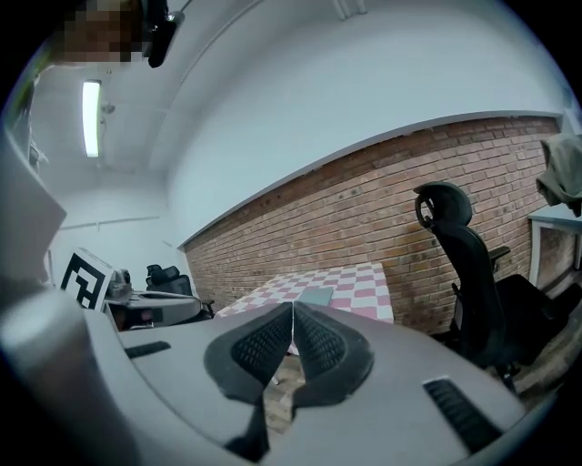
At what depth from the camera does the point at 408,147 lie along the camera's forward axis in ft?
1.899

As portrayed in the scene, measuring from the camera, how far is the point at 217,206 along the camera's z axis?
127.9 centimetres

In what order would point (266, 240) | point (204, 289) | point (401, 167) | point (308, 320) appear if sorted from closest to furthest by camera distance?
point (308, 320)
point (401, 167)
point (266, 240)
point (204, 289)

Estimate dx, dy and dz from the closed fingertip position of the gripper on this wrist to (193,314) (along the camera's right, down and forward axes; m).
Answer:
(-0.132, 0.059, 0.044)

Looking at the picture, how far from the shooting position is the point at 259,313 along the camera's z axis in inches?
3.34

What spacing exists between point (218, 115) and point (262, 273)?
1.803 meters

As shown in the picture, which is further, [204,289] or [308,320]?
[204,289]

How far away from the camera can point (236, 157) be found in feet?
3.495

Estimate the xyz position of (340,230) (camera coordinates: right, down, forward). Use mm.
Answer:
(307, -20, 858)

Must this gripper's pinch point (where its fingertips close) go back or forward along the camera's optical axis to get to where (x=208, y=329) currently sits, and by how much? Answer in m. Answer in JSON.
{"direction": "back", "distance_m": 0.050}

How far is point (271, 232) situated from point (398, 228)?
914 millimetres

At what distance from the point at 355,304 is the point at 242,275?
1.267 meters

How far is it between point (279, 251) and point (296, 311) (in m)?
1.030

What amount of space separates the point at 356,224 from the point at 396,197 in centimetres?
28.9

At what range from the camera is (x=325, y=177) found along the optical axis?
858mm

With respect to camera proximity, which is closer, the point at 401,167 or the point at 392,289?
the point at 401,167

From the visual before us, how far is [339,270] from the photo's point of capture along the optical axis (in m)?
0.821

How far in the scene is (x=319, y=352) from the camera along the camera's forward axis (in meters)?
0.068

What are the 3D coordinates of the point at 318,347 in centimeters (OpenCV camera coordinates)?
(1.6, 7.0, 7.0)

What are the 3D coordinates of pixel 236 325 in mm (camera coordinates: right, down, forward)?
(-32, 52, 66)

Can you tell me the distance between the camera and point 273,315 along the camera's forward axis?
3.30 inches

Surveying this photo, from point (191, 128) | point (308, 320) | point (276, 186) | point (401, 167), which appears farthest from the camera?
point (191, 128)

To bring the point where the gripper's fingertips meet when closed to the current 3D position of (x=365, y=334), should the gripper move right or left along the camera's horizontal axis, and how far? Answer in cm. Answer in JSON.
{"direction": "right", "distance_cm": 4.4}

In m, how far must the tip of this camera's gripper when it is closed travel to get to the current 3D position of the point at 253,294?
0.823

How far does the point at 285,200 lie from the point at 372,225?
25.04 inches

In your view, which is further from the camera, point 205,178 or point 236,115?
point 205,178

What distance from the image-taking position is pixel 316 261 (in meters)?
0.967
